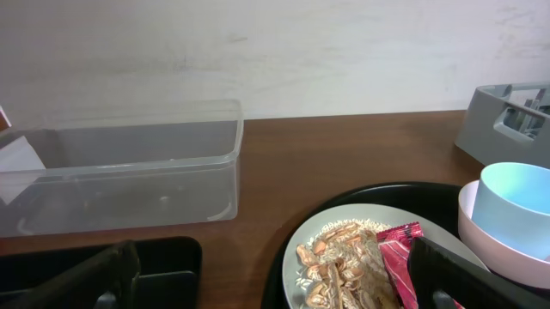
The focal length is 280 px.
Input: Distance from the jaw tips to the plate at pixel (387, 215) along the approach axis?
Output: 18.9 centimeters
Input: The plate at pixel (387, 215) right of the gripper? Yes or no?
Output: yes
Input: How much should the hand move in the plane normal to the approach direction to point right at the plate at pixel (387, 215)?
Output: right: 13.0 centimeters / down: 13.3 centimeters
